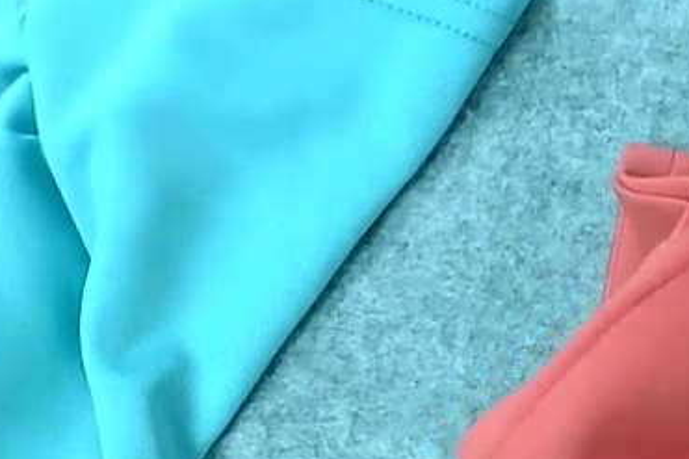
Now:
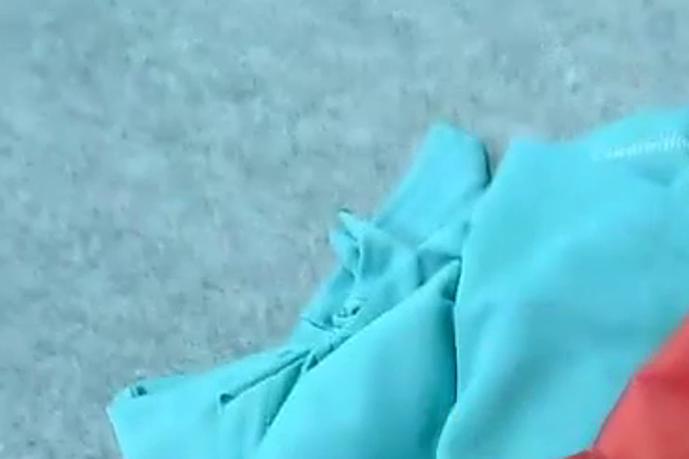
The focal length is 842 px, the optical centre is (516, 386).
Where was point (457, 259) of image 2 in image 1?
[24, 70]
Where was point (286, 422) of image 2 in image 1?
out of view
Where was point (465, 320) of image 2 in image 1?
[62, 155]
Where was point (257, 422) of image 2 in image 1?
out of view
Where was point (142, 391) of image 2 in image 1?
out of view
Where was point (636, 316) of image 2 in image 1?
[300, 95]
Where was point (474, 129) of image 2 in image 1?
out of view
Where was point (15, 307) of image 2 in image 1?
out of view
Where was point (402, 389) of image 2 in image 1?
[3, 274]
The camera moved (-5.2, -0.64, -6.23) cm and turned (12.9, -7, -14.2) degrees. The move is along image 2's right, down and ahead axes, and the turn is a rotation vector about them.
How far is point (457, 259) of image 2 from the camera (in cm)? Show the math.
In image 1: (24, 70)
Lens distortion: small
Without the rotation = (24, 70) rotated by (-12.9, 7, 14.2) degrees = (237, 198)
Disparity in x = 237 - 457 = -220 px
Pixels from centre = 237 - 516 = -279 px
Depth = (focal length × move right - pixels from centre × move ahead) / disparity = (842 × (-5.2) - (-279) × (-6.23)) / (-220) = (-4378.4 - 1738.17) / (-220) = -6116.57 / (-220) = 27.8 cm
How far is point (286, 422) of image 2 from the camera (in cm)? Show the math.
In image 1: out of view, so can't triangulate
Estimated depth ≈ 27.1 cm
